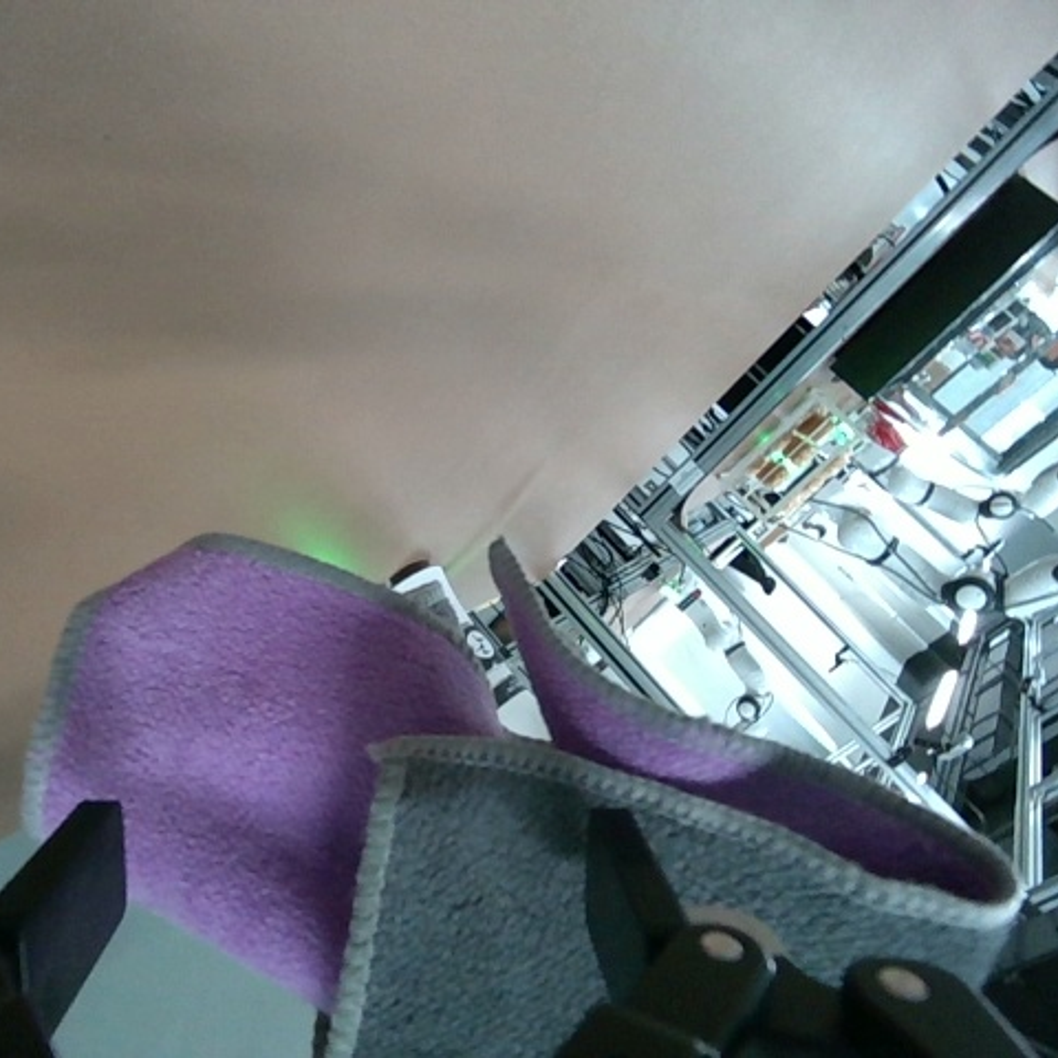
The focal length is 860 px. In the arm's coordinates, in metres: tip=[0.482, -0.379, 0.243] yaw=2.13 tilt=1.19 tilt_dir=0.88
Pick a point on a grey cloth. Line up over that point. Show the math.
Grey cloth: pixel (470, 957)
Spot straight below the gripper: (356, 861)
Offset right in the image ≈ 0.005 m
Offset up in the image ≈ -0.007 m
Image right, in the arm's axes = (cos(yaw), sin(yaw)) = (cos(2.13), sin(2.13)) = (-0.531, 0.848)
Image up, in the arm's axes = (-sin(yaw), cos(yaw)) = (-0.848, -0.531)
Move = offset right × image right + offset up × image up = 0.005 × (-0.531, 0.848) + (-0.007) × (-0.848, -0.531) = (0.003, 0.008) m
New position = tip + move = (0.482, -0.379) + (0.003, 0.008) = (0.485, -0.371) m
Distance to move = √(0.003² + 0.008²) = 0.009 m
Lined up to begin with (within 0.02 m)? 0.009 < 0.02, so yes
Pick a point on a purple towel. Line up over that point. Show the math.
Purple towel: pixel (230, 682)
Spot straight below the gripper: (356, 861)
Offset right in the image ≈ 0.000 m
Offset up in the image ≈ -0.008 m, ignoring height (the point only appears above the landing spot because of the viewpoint)
Image right, in the arm's axes = (cos(yaw), sin(yaw)) = (cos(2.13), sin(2.13)) = (-0.531, 0.848)
Image up, in the arm's axes = (-sin(yaw), cos(yaw)) = (-0.848, -0.531)
Move = offset right × image right + offset up × image up = 0.000 × (-0.531, 0.848) + (-0.008) × (-0.848, -0.531) = (0.007, 0.004) m
New position = tip + move = (0.482, -0.379) + (0.007, 0.004) = (0.489, -0.375) m
Distance to move = √(0.007² + 0.004²) = 0.008 m
Lined up to begin with (within 0.02 m)? 0.008 < 0.02, so yes
